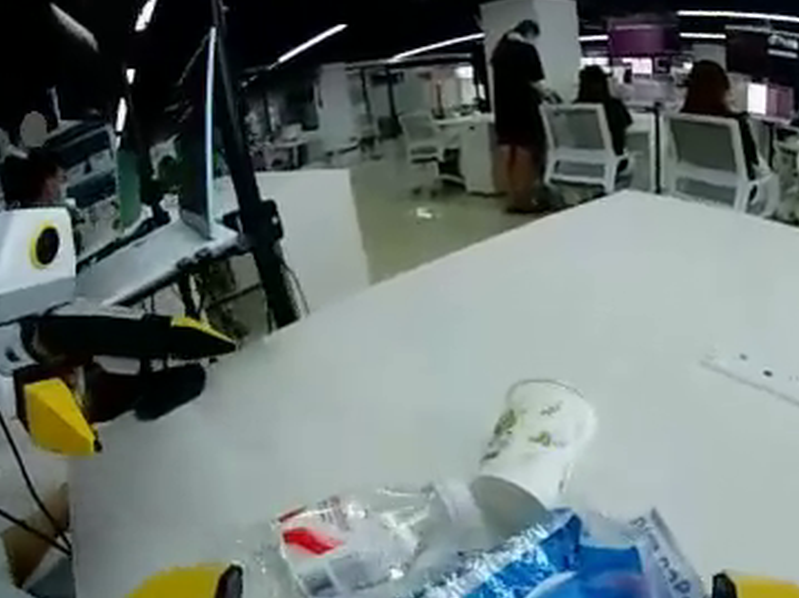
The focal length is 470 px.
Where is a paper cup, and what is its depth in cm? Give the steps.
Pixel: (546, 427)
Edges: (497, 527), (564, 385)
Span in the image = √((564 - 497)² + (527 - 385)²) = 157 px
Physical span ≈ 10.2 cm
Depth = focal length × physical span / span in the image = 470 × 10.2 / 157 = 30.5 cm
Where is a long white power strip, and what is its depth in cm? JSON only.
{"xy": [777, 374], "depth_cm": 38.5}
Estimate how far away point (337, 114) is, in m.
4.90
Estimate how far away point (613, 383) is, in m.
0.41
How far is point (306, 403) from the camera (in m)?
0.44
